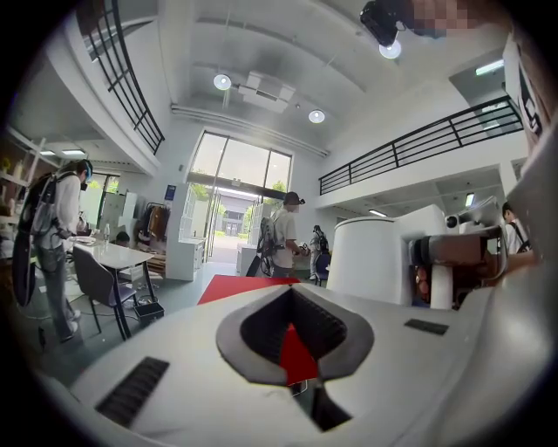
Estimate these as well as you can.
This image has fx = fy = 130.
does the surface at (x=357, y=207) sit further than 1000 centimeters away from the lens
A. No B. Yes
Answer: A
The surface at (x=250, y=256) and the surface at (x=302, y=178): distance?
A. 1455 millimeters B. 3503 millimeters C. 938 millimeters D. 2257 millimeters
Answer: B
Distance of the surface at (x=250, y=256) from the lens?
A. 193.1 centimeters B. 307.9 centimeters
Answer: B
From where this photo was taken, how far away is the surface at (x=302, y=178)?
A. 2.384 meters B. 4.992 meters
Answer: B
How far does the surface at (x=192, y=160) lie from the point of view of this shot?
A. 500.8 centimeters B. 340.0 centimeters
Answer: B
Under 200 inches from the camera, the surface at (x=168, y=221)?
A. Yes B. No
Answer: A
